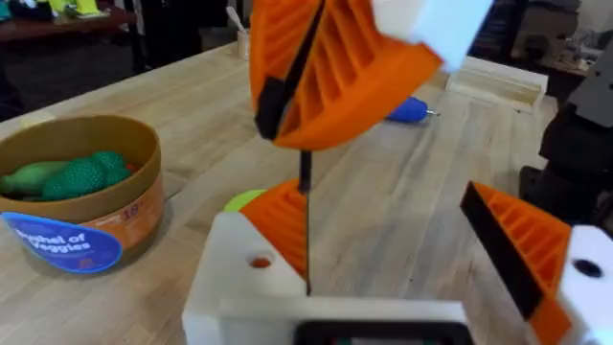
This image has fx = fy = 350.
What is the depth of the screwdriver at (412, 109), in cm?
60.8
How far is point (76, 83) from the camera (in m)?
2.553
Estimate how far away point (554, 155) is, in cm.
40.3
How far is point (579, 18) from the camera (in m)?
1.705
